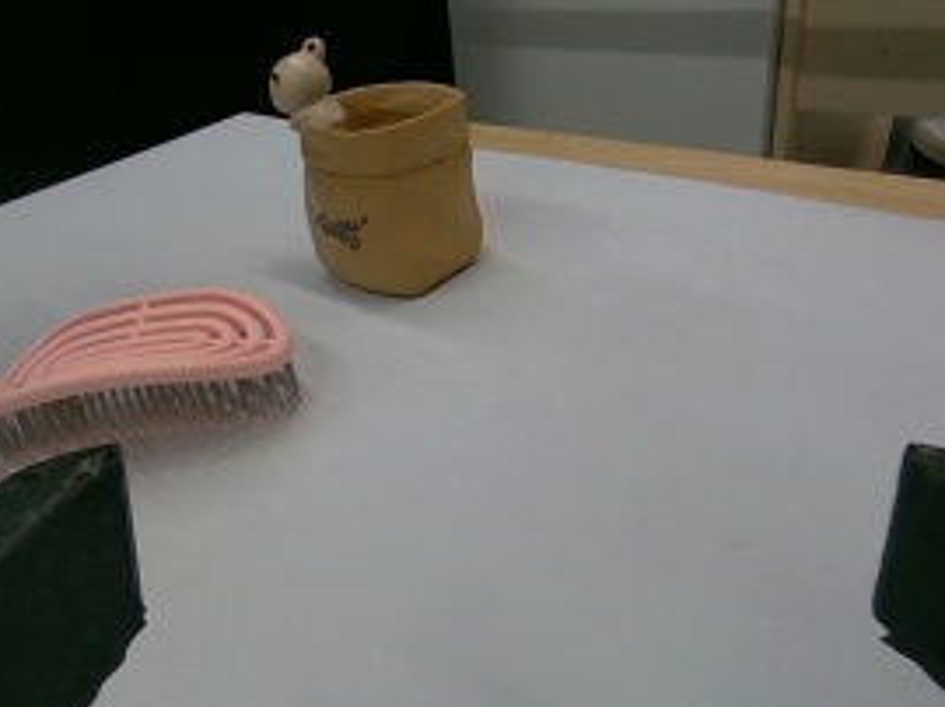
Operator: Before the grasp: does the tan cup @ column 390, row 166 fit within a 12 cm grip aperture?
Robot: Yep.
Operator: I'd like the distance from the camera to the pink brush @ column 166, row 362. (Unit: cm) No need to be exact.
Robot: It's roughly 27 cm from the lens.
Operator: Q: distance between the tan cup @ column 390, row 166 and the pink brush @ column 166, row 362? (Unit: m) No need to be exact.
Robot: 0.12 m or so.
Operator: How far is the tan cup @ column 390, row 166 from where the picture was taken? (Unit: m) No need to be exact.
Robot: 0.31 m, roughly.
